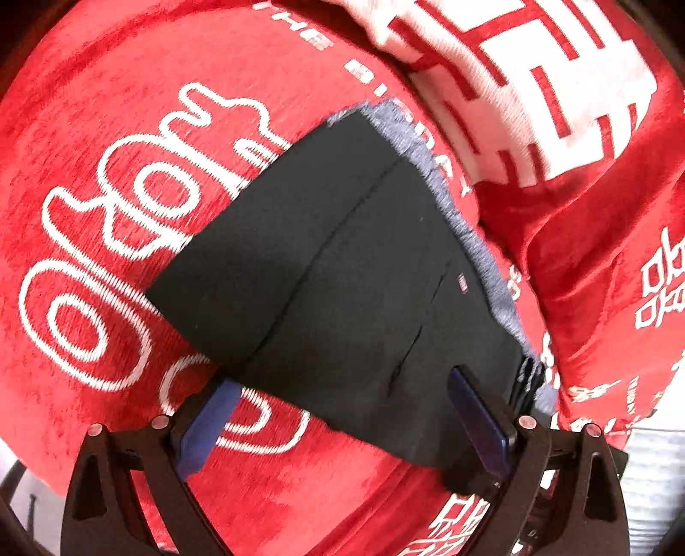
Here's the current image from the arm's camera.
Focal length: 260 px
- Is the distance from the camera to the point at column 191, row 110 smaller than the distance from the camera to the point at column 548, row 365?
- Yes.
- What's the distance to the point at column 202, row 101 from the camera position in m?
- Approximately 0.105 meters.
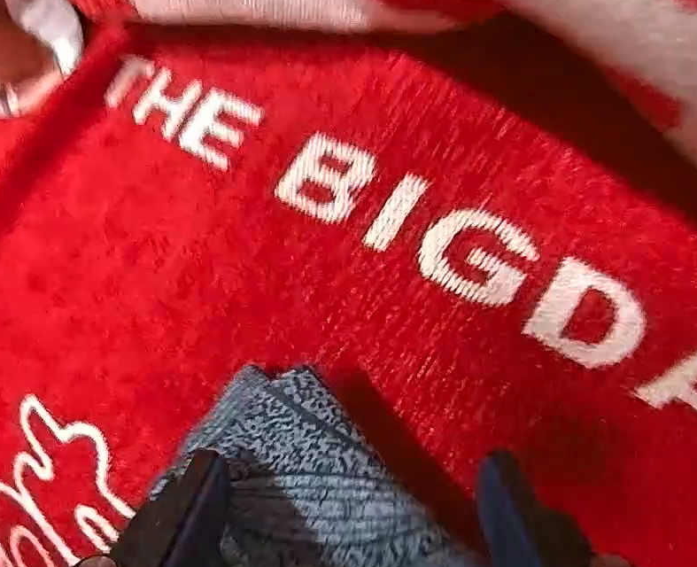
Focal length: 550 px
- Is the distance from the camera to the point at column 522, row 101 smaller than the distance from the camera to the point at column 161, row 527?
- No.
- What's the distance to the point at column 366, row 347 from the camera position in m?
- Approximately 0.159 meters.
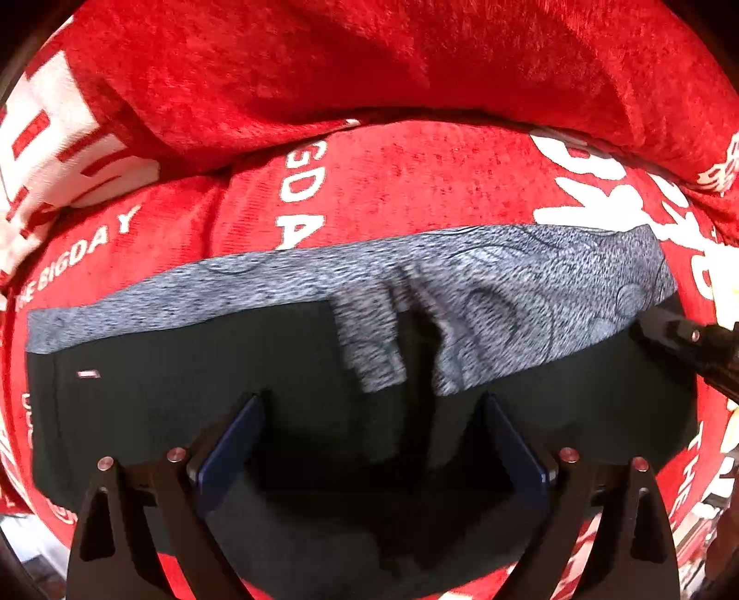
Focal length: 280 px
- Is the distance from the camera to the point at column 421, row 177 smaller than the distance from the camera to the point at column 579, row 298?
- No.
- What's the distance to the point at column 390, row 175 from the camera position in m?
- Approximately 0.175 meters.
